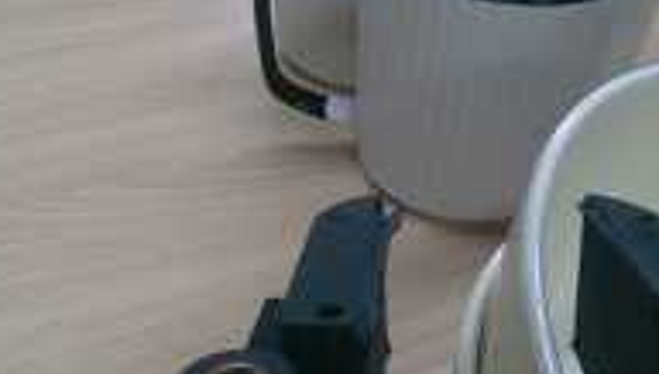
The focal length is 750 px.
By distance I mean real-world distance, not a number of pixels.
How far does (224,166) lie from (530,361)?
0.23 meters

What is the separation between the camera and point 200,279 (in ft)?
0.84

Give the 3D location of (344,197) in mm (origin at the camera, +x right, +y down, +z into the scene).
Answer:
(7, 4, 289)

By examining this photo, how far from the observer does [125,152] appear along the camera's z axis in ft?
1.00

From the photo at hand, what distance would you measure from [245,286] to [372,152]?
0.226 ft

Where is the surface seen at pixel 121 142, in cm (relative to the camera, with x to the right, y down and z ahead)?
(-8.2, -1.7, 30.9)

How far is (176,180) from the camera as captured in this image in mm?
293

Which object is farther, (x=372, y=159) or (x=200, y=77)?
(x=200, y=77)

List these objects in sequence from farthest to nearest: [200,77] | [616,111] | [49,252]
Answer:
[200,77] > [49,252] > [616,111]

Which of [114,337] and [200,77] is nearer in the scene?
[114,337]

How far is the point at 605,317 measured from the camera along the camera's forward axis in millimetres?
85

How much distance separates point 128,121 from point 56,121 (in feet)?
0.09

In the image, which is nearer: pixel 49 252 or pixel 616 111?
pixel 616 111

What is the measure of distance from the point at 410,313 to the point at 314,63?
5.41 inches

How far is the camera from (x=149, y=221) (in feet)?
0.91

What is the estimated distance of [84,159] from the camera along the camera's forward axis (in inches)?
11.81

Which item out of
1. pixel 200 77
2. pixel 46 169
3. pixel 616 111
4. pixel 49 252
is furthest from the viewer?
pixel 200 77

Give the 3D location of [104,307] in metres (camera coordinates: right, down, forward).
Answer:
(-0.071, 0.039, 0.247)

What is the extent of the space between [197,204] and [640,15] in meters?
0.20

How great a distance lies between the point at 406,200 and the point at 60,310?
123mm

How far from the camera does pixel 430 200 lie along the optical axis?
26.9cm

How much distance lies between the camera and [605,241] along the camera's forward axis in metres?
0.09

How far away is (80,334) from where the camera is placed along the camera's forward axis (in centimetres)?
23.8
